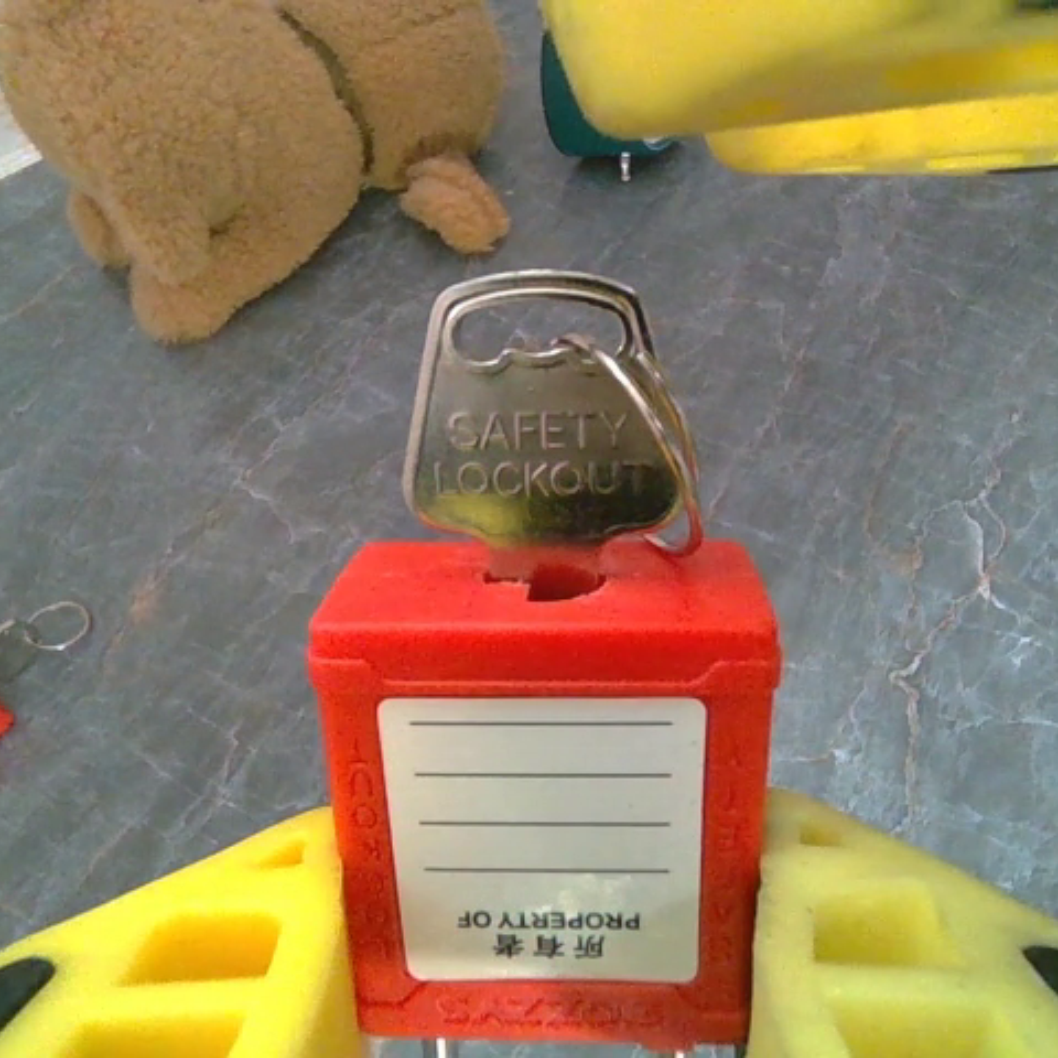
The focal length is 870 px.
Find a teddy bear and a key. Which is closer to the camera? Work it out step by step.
Teddy bear: pixel (232, 133), depth ≈ 35.7 cm
Key: pixel (527, 441), depth ≈ 7.0 cm
Comparison: 7.0 < 35.7
Closer: key
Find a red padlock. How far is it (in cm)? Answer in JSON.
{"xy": [543, 796], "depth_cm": 7.0}
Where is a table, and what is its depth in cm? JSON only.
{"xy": [1045, 554], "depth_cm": 30.6}
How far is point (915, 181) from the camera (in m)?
0.432
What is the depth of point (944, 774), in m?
0.266
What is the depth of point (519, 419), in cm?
7.0
